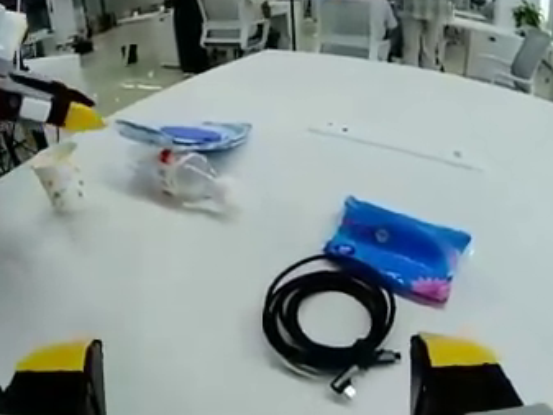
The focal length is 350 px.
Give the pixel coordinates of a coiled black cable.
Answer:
(329, 319)

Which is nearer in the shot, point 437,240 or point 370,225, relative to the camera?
point 437,240

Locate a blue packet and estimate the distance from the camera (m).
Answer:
[397, 248], 0.311 m

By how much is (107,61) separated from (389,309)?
5.557 metres

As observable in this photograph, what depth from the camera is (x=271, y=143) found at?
1.759 ft

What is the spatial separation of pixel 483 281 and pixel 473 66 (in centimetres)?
273.4

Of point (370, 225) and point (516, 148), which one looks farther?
point (516, 148)

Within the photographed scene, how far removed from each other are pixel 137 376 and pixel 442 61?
110.83 inches

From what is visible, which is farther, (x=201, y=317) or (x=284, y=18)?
(x=284, y=18)

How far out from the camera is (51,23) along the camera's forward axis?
4.328 meters

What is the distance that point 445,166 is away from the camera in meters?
0.467

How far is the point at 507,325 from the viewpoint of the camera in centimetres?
24.5

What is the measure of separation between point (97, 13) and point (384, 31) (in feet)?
15.879

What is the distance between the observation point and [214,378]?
231 millimetres

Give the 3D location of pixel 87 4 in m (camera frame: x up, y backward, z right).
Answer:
(3.410, -4.446, -3.117)

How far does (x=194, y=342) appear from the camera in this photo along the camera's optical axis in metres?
0.257

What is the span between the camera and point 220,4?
2.617 metres

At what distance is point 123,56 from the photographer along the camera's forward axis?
451.5cm

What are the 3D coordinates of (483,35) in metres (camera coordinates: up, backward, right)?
(1.342, -2.155, 1.672)
